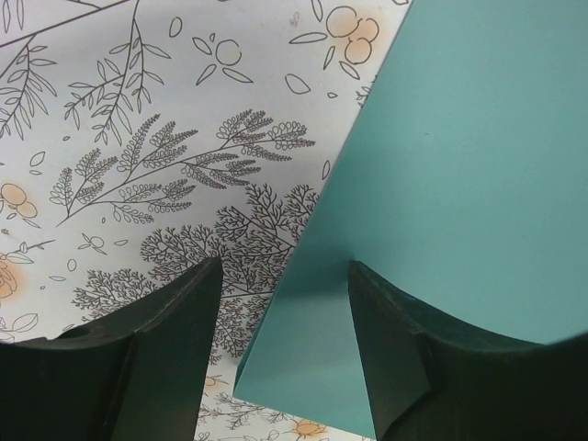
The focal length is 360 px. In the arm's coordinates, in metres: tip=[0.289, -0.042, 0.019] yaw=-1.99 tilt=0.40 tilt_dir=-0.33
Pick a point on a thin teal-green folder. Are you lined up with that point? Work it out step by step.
Thin teal-green folder: pixel (456, 190)
Where the gripper would land: (284, 260)
Gap right in the image ≈ 0.063 m
Gap up in the image ≈ 0.035 m
Image right, in the arm's axes = (cos(yaw), sin(yaw)) = (cos(-1.99), sin(-1.99)) = (-0.407, -0.913)
Image up, in the arm's axes = (-sin(yaw), cos(yaw)) = (0.913, -0.407)
Move = gap right * image right + gap up * image up = 0.063 * (-0.407, -0.913) + 0.035 * (0.913, -0.407) = (0.006, -0.072) m
New position = tip + move = (0.289, -0.042) + (0.006, -0.072) = (0.295, -0.114) m
Distance to move = sqrt(0.006^2 + (-0.072)^2) = 0.072 m
Lined up (within 0.02 m)? 0.072 >= 0.02, so no
